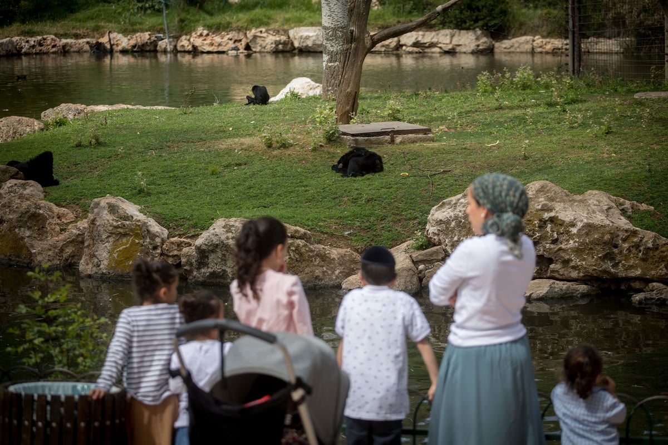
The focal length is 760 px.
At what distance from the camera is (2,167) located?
11.6 metres

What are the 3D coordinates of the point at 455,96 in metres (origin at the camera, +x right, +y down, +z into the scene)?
(2.82, -2.92, 17.70)

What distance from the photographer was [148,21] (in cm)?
5131

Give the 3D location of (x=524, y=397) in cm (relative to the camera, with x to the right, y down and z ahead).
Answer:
(91, 83, 363)

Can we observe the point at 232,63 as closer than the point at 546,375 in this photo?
No

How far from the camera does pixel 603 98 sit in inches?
607

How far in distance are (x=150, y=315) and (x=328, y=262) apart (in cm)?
512

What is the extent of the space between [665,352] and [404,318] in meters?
4.04

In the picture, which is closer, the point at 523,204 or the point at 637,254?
the point at 523,204

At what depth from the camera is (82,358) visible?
431cm

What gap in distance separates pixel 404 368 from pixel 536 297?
4.84m

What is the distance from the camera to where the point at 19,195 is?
1060cm

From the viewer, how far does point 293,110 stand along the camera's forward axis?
53.6ft

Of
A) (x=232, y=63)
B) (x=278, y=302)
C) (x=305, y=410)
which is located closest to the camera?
(x=305, y=410)

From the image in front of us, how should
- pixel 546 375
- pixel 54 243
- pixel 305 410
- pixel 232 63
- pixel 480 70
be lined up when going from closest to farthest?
pixel 305 410, pixel 546 375, pixel 54 243, pixel 480 70, pixel 232 63

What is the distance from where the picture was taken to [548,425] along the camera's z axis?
5.33 meters

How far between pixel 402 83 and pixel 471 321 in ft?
73.2

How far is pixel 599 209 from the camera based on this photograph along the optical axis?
8.73 meters

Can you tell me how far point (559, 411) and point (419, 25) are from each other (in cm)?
1269

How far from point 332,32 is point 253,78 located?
46.8ft

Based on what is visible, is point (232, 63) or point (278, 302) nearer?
point (278, 302)

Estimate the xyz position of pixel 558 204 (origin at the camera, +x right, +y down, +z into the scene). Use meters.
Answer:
(2.51, -0.21, 8.54)

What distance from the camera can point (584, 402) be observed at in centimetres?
374
